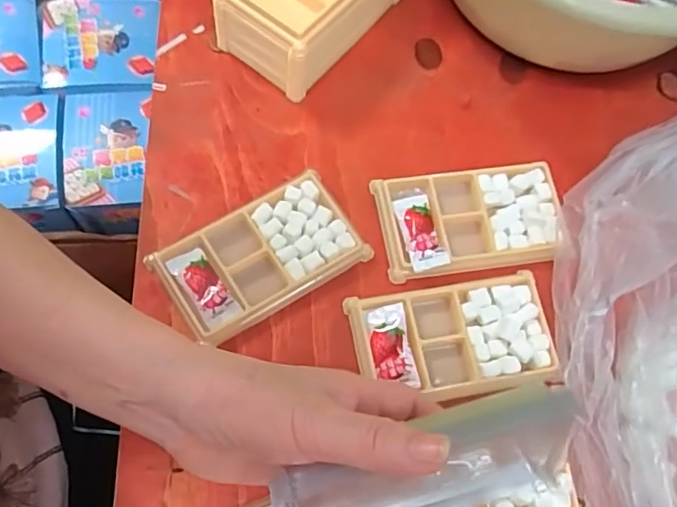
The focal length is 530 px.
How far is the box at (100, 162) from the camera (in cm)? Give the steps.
Edges: (107, 92), (100, 233)
Real size ≈ 18.9 cm
Size in the image = √((107 − 100)² + (233 − 92)²) = 141 px
Depth = focal length × real size ÷ size in the image = 530 × 18.9 ÷ 141 = 71.0 cm
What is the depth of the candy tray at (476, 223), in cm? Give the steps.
Edges: (381, 233), (559, 205)
Real size ≈ 12.8 cm
Size in the image = √((559 − 381)² + (233 − 205)²) = 180 px
Depth = focal length × real size ÷ size in the image = 530 × 12.8 ÷ 180 = 37.7 cm
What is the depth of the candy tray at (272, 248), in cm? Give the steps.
Edges: (175, 305), (342, 210)
Real size ≈ 13.3 cm
Size in the image = √((342 − 175)² + (305 − 210)²) = 192 px
Depth = focal length × real size ÷ size in the image = 530 × 13.3 ÷ 192 = 36.7 cm
